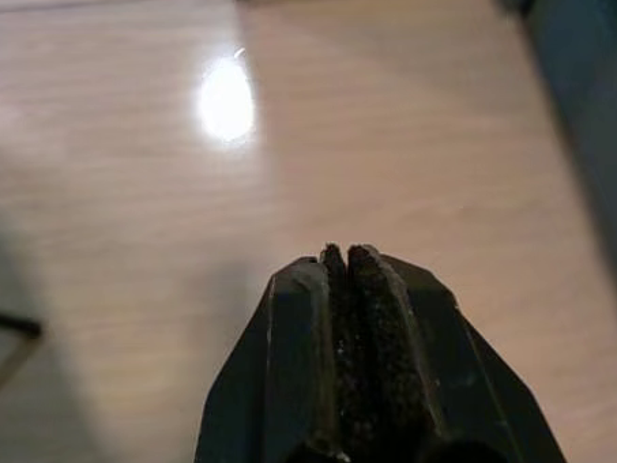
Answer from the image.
Prompt: Point <121, 350> — depth? (Unit: cm) Tell me briefly.
Response: Looks like 77.7 centimeters.

Prompt: What is the true 3D distance from point <538, 155> to point <157, 217>? (Unit: cm) Tell me briefly.
Response: About 59.7 centimeters apart.

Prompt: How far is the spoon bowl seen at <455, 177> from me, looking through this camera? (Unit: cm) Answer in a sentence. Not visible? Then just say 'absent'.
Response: absent

Prompt: Let me know the depth of the pale wood floor seen at <304, 150>. (Unit: cm) Tell me briefly. Not visible? Then just say 'absent'.
Response: About 87.0 centimeters from the camera.

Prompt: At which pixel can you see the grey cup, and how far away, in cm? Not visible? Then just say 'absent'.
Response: absent

